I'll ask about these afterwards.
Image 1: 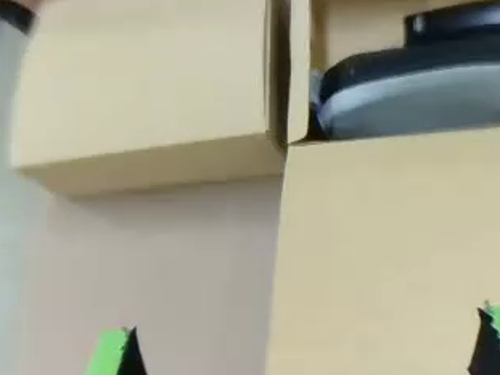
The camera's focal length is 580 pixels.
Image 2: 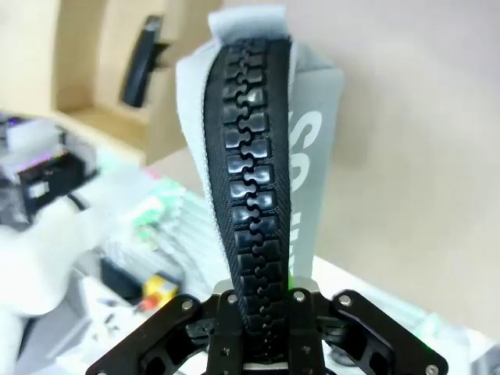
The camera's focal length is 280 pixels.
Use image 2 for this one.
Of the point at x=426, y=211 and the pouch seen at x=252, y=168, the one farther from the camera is the point at x=426, y=211.
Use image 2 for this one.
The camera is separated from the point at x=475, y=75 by 19.3cm.
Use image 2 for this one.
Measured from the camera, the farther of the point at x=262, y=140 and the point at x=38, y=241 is the point at x=38, y=241.
